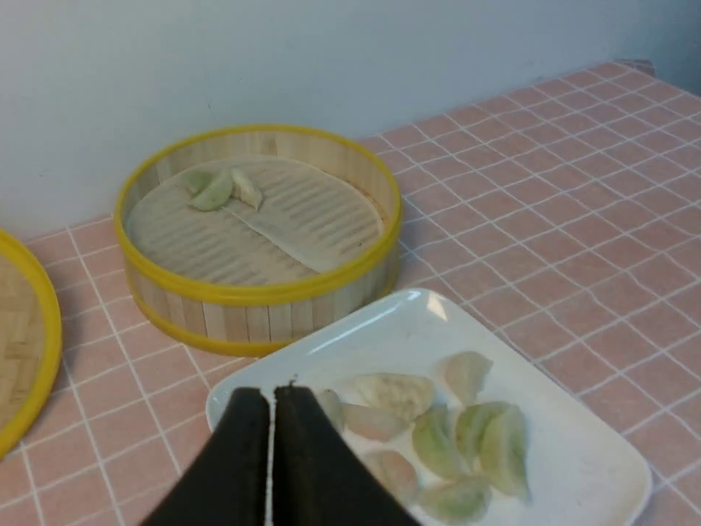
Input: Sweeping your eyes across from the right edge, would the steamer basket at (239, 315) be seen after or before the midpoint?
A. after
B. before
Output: A. after
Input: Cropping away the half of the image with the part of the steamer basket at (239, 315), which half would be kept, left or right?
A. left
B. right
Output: B. right
